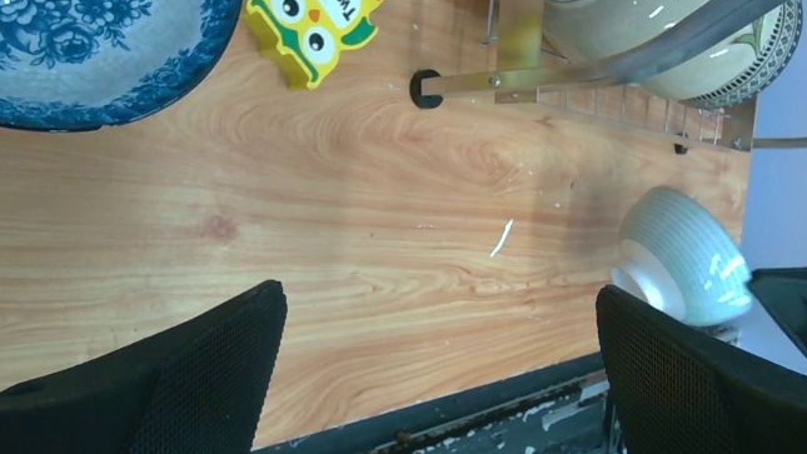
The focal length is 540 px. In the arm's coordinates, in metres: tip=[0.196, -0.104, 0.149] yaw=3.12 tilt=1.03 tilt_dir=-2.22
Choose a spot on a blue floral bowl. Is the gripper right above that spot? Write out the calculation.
Blue floral bowl: pixel (70, 9)
Going straight down, the gripper lands at: (225, 233)
Error right in the image ≈ -0.060 m
Error up in the image ≈ 0.088 m
Image right, in the arm's axes = (cos(yaw), sin(yaw)) = (cos(3.12), sin(3.12)) = (-1.000, 0.022)
Image up, in the arm's axes = (-sin(yaw), cos(yaw)) = (-0.022, -1.000)
Move = error right × image right + error up × image up = -0.060 × (-1.000, 0.022) + 0.088 × (-0.022, -1.000) = (0.058, -0.089) m
Goal = tip + move = (0.196, -0.104) + (0.058, -0.089) = (0.254, -0.193) m
Length of the move = √(0.058² + (-0.089)²) = 0.106 m
Lined up (within 0.02 m)? 0.106 ≥ 0.02, so no
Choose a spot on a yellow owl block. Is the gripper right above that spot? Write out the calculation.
Yellow owl block: pixel (307, 14)
Going straight down, the gripper lands at: (225, 233)
Error right in the image ≈ 0.032 m
Error up in the image ≈ 0.103 m
Image right, in the arm's axes = (cos(yaw), sin(yaw)) = (cos(3.12), sin(3.12)) = (-1.000, 0.022)
Image up, in the arm's axes = (-sin(yaw), cos(yaw)) = (-0.022, -1.000)
Move = error right × image right + error up × image up = 0.032 × (-1.000, 0.022) + 0.103 × (-0.022, -1.000) = (-0.034, -0.102) m
Goal = tip + move = (0.196, -0.104) + (-0.034, -0.102) = (0.162, -0.206) m
Length of the move = √((-0.034)² + (-0.102)²) = 0.108 m
Lined up (within 0.02 m)? 0.108 ≥ 0.02, so no
